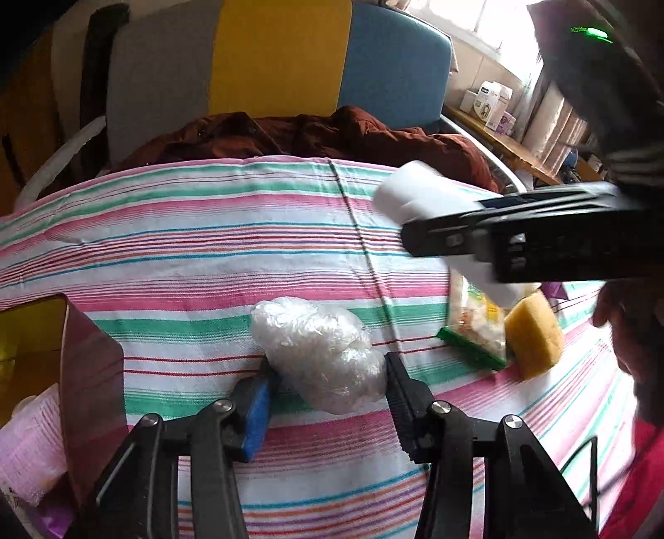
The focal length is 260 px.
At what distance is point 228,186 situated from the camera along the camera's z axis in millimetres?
206

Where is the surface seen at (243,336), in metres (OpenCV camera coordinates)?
(-0.047, 0.025, 0.132)

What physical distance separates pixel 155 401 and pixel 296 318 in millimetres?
89

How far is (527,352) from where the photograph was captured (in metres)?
0.15

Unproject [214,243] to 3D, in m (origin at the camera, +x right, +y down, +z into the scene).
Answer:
(-0.082, -0.033, 0.165)

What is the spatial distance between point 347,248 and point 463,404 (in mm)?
135

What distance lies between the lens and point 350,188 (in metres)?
0.24

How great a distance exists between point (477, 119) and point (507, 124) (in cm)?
22.3

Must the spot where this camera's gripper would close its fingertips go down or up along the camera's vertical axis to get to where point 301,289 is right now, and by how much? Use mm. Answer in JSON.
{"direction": "up", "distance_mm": 35}

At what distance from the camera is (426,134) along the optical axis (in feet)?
2.33

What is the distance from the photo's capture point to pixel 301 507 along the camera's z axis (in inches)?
3.37

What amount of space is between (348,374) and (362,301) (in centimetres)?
7.2

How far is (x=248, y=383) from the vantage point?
91 millimetres

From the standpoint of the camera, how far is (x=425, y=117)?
66.6cm

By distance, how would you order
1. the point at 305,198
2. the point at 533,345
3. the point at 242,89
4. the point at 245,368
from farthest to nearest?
the point at 242,89 → the point at 305,198 → the point at 533,345 → the point at 245,368

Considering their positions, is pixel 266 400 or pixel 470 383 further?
pixel 470 383

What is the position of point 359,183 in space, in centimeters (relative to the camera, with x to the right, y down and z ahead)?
(3.0, -11.1, 24.6)

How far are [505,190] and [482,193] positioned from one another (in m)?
0.31

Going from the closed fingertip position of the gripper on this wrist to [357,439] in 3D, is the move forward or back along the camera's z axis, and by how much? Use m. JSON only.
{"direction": "back", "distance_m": 0.019}

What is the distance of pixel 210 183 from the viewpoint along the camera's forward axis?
0.674 feet

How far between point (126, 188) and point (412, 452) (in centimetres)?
31.1

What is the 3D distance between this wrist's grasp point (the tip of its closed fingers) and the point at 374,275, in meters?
0.07

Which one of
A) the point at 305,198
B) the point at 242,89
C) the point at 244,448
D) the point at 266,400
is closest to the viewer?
the point at 244,448

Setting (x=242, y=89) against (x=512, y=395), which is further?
(x=242, y=89)

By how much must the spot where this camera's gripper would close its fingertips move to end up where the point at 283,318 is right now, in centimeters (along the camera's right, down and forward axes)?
(-1.9, -2.3, -2.6)

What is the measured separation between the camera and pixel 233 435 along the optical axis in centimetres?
6.7
